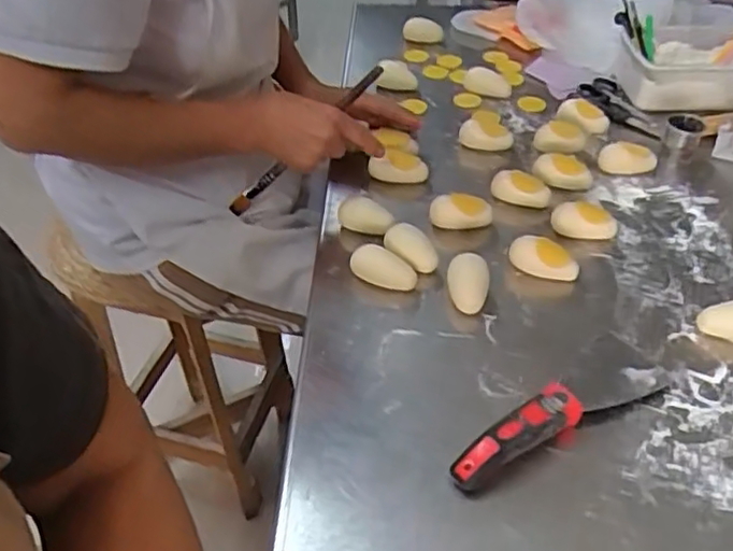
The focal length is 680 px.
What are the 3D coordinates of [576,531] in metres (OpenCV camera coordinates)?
(0.157, 0.191, 0.508)

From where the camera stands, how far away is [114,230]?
0.767m

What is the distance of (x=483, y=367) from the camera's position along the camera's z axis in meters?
0.629

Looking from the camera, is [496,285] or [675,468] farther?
[496,285]

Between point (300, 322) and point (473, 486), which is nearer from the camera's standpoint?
point (473, 486)

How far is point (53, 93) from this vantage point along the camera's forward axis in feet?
2.016

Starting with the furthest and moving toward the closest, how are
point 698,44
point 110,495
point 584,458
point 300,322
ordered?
point 698,44 > point 300,322 > point 584,458 > point 110,495

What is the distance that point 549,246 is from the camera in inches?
27.73

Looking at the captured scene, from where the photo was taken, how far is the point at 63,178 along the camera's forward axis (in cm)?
74.0

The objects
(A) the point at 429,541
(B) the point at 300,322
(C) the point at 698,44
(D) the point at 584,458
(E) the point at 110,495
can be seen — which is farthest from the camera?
(C) the point at 698,44

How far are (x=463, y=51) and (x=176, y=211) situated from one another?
2.101ft

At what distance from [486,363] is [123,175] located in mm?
445

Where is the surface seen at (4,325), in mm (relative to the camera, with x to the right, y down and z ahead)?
(-147, 20, 276)

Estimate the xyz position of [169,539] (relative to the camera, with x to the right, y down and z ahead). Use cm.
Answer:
(-10.4, 14.0, 35.9)

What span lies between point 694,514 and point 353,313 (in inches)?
13.50

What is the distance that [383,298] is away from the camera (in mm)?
701

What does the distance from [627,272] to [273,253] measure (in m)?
0.392

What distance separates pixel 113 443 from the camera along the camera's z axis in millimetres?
356

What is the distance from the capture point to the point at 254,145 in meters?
0.695

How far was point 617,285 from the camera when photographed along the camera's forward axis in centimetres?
71.4

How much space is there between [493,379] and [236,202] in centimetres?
34.9

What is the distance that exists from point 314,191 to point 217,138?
31.1 cm

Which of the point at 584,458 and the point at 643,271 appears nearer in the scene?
the point at 584,458
